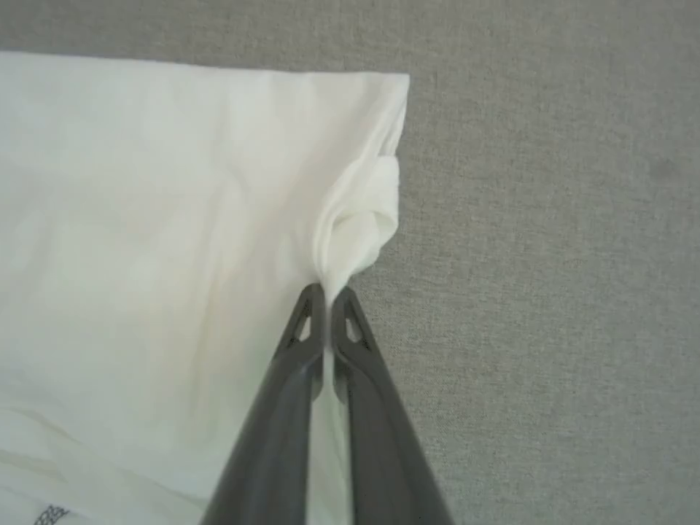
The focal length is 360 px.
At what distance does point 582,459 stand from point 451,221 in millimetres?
124

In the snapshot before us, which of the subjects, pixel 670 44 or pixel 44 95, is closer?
pixel 44 95

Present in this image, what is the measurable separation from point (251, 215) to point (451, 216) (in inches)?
3.51

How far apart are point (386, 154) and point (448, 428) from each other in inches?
4.75

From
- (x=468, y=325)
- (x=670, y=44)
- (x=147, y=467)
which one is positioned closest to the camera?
(x=147, y=467)

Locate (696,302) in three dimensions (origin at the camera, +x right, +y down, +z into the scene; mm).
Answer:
(171, 20, 189)

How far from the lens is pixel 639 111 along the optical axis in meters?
0.196

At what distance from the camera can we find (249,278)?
0.147 meters

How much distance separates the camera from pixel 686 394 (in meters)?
0.183

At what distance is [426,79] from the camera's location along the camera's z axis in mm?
172

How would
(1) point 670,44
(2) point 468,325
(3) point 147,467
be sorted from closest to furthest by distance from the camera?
(3) point 147,467, (2) point 468,325, (1) point 670,44

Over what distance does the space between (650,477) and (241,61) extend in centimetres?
27.2

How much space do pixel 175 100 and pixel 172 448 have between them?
0.478ft

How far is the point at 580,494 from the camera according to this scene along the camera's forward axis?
0.170m

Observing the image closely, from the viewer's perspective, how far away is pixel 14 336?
0.134m

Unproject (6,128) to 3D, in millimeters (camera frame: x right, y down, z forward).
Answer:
(-147, -58, 136)

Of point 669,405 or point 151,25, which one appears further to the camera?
point 669,405

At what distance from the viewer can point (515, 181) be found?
176 mm

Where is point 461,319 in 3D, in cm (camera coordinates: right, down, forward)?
(4.9, 2.5, 16.5)

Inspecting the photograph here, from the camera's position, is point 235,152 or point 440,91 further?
point 440,91

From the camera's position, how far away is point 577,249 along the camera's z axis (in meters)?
0.181

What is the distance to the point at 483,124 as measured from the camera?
17.5 cm
